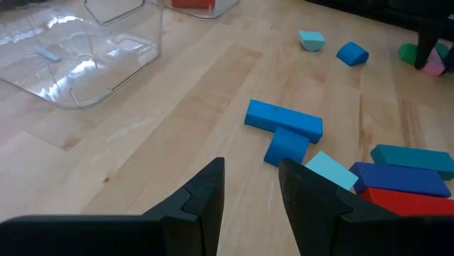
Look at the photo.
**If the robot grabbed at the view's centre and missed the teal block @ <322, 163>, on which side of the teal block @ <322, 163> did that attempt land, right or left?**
Left

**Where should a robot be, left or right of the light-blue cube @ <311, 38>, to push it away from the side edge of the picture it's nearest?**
Right

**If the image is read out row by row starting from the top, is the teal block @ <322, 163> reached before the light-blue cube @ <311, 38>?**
No

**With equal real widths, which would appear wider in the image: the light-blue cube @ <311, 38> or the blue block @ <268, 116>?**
The blue block

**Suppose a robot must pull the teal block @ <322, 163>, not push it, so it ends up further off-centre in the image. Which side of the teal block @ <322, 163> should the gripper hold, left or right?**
Right

